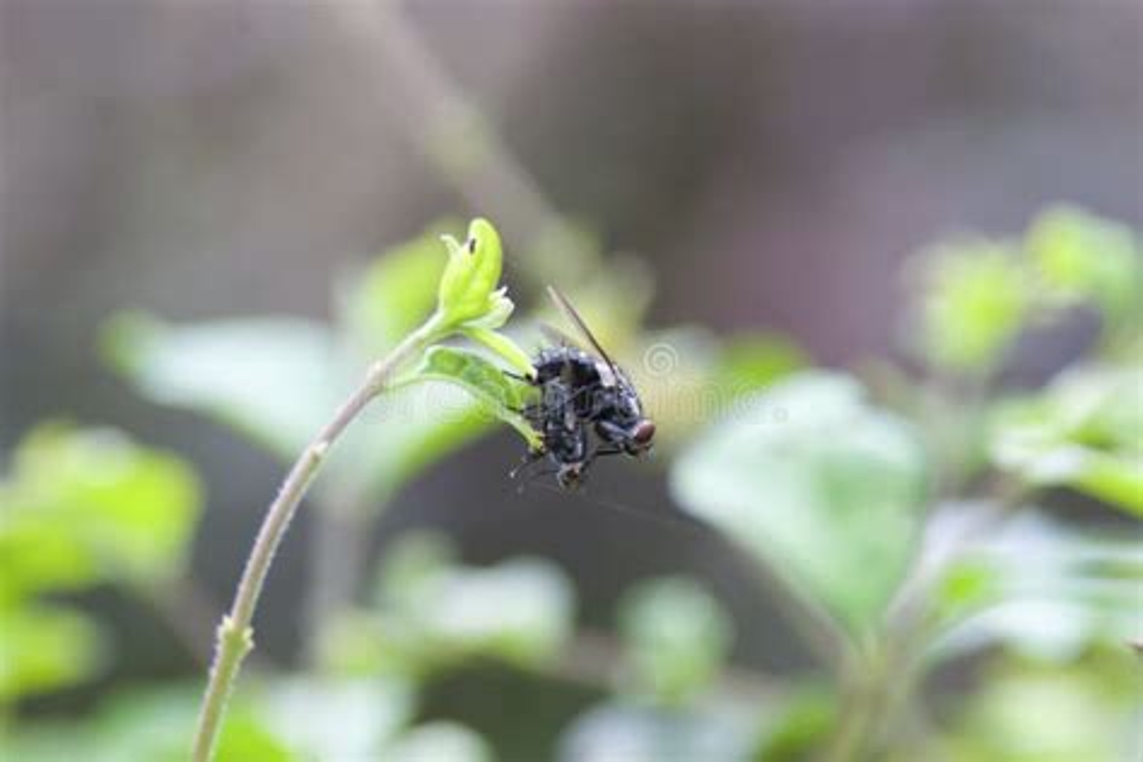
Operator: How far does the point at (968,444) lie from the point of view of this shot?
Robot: 172 millimeters
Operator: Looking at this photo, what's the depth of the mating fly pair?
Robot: 128 millimeters
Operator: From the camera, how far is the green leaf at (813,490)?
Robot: 145 millimeters
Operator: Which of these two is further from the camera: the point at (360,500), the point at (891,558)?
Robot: The point at (360,500)
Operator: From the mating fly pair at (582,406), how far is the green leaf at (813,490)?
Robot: 23 millimeters
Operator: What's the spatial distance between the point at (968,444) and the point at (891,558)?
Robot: 34 millimeters
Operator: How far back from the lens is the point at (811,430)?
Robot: 144 millimeters
